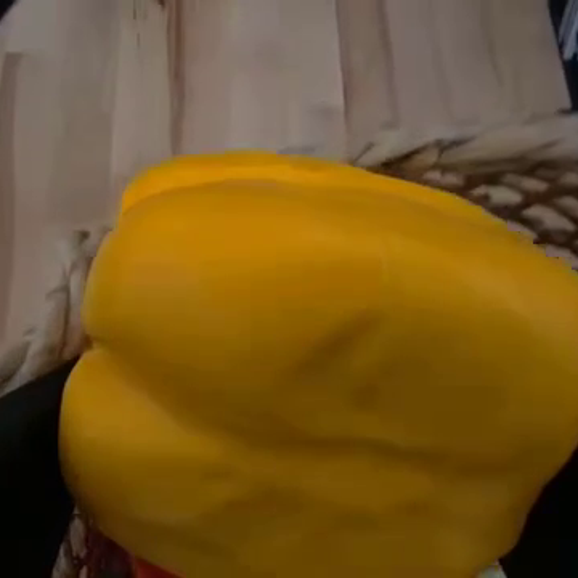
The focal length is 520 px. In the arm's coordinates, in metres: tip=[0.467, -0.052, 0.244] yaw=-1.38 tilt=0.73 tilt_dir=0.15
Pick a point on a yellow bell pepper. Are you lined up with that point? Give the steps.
Yellow bell pepper: at (329, 379)
Where the gripper would land, going straight down: (276, 384)
Offset right in the image ≈ 0.000 m
Offset up in the image ≈ -0.008 m
Image right, in the arm's axes = (cos(yaw), sin(yaw)) = (cos(-1.38), sin(-1.38)) = (0.190, -0.982)
Image up, in the arm's axes = (-sin(yaw), cos(yaw)) = (0.982, 0.190)
Move = offset right × image right + offset up × image up = 0.000 × (0.190, -0.982) + (-0.008) × (0.982, 0.190) = (-0.008, -0.002) m
Target = tip + move = (0.467, -0.052) + (-0.008, -0.002) = (0.459, -0.054) m
Distance to move = √((-0.008)² + (-0.002)²) = 0.008 m
Lined up (within 0.02 m)? 0.008 < 0.02, so yes
